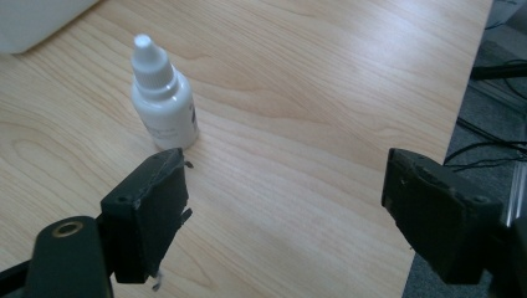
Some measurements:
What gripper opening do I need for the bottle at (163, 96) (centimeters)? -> 3.0 cm.
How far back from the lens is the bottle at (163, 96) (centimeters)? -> 12.9 cm.
